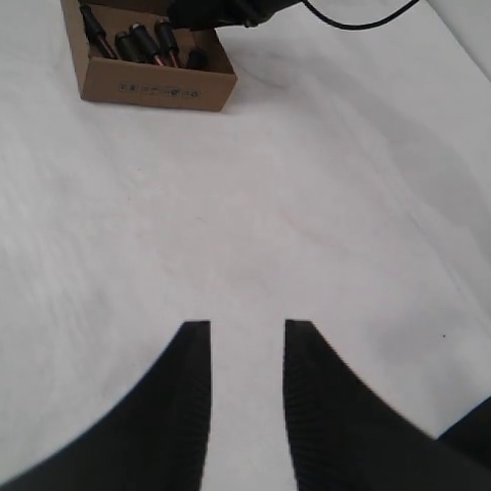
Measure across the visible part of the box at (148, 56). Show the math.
Real span ≈ 15.3 cm
Endpoints: (72, 56), (226, 56)
Apparent span = 226 − 72 = 154 px
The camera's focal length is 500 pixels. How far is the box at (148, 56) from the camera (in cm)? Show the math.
Depth = focal length × real span ÷ apparent span = 500 × 15.3 ÷ 154 = 49.7 cm
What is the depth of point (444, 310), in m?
0.529
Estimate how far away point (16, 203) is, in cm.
40.1
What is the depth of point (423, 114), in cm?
71.6
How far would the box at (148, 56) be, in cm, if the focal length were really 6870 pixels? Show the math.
Depth = focal length × real span ÷ apparent span = 6870 × 15.3 ÷ 154 = 682.5 cm
